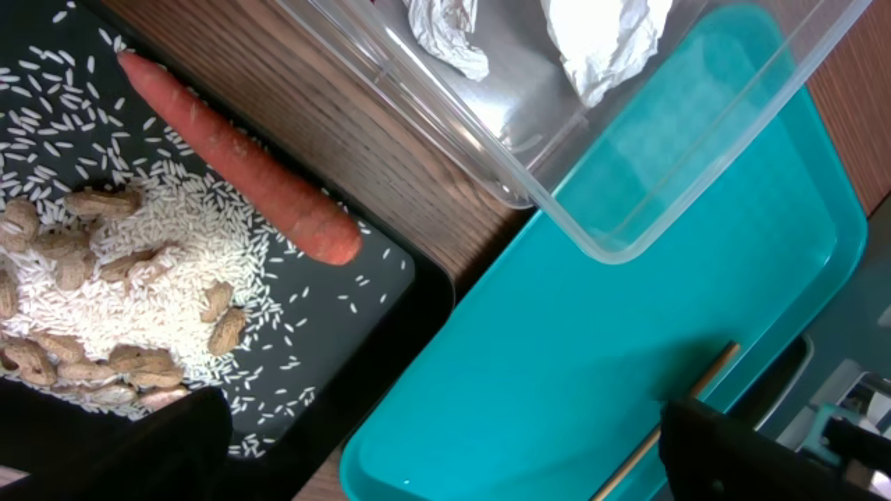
Question: Which is closest to the gripper fingers — the carrot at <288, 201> or the black tray at <53, 426>?
Answer: The carrot.

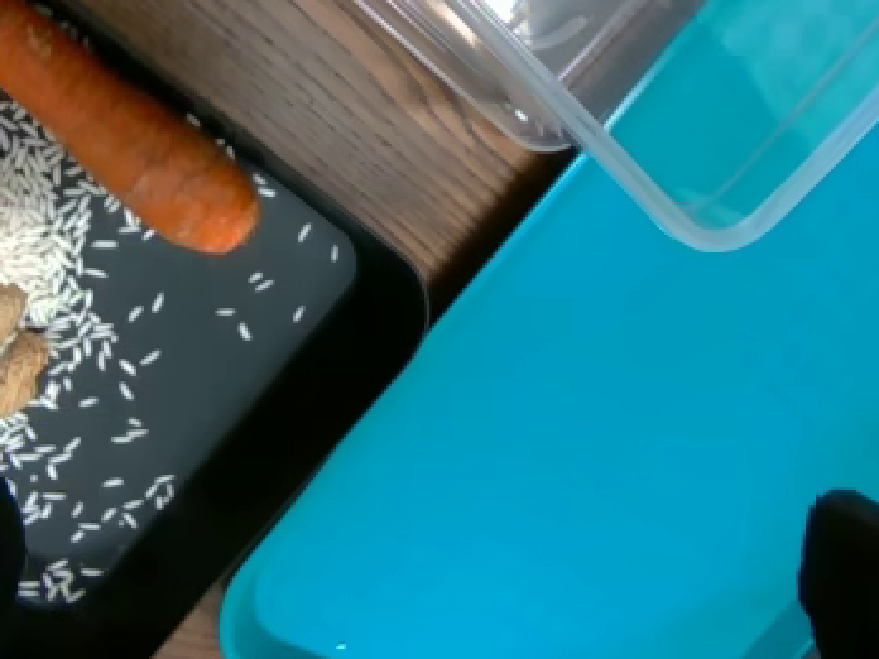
Question: Which is closest to the gripper fingers — the black tray at <89, 640> or the carrot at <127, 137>?
Answer: The carrot.

